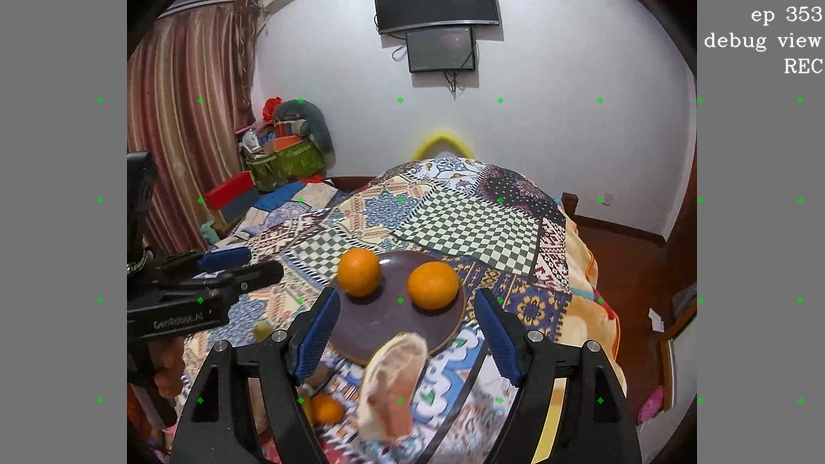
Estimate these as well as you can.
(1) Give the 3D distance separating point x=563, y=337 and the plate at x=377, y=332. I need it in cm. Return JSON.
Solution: {"value_cm": 24.6}
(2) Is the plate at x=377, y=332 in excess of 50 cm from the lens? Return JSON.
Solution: {"value": false}
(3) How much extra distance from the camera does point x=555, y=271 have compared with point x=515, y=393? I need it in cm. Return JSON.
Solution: {"value_cm": 13.9}
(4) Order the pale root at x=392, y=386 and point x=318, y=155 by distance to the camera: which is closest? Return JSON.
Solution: {"value": "pale root at x=392, y=386"}
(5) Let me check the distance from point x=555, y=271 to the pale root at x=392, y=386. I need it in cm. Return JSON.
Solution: {"value_cm": 30.9}
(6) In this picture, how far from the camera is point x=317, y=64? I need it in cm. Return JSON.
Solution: {"value_cm": 119.3}
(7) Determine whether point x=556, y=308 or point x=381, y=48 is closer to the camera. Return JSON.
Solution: {"value": "point x=556, y=308"}
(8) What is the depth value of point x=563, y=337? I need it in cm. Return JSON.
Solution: {"value_cm": 21.2}
